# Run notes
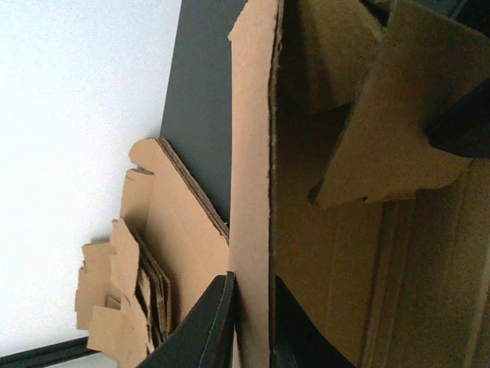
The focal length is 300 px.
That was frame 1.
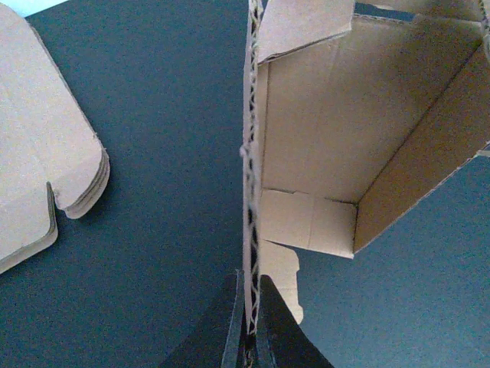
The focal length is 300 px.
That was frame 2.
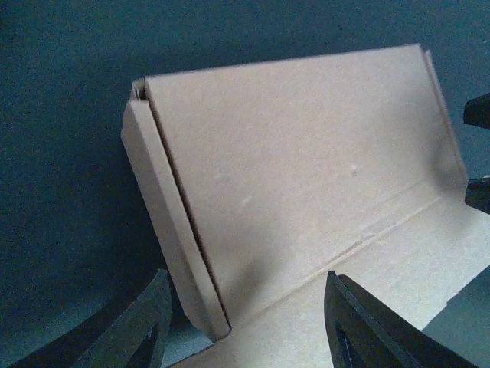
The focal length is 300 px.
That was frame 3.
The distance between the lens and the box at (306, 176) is 0.124 m.
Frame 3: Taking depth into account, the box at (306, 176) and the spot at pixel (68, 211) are 0.103 m apart.
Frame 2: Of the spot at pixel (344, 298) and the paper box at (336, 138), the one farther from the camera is the spot at pixel (344, 298).
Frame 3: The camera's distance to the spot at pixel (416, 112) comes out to 0.168 m.
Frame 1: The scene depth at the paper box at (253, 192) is 0.075 m.
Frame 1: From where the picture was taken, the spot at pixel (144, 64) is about 0.448 m away.
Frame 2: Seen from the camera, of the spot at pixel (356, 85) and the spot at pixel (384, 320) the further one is the spot at pixel (384, 320).
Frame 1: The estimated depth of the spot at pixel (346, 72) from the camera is 0.082 m.
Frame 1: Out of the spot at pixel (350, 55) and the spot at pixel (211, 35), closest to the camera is the spot at pixel (350, 55).
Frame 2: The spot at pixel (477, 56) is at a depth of 0.122 m.
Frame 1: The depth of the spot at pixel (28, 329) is 0.594 m.
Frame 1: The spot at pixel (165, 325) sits 0.347 m from the camera.
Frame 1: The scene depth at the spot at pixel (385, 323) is 0.152 m.
